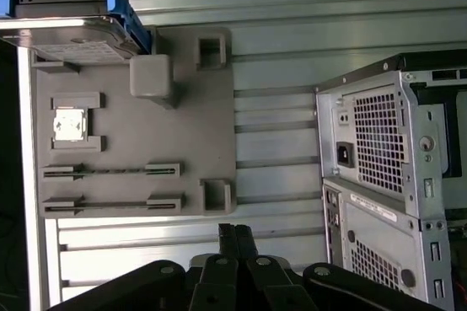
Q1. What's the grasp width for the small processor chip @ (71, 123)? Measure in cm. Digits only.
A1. 3.4

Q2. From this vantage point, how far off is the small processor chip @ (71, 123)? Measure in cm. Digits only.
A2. 35.5

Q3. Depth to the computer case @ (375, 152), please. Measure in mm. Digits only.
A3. 275

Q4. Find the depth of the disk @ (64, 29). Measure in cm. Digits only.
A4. 23.4

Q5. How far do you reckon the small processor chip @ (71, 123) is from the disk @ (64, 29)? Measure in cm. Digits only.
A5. 14.7

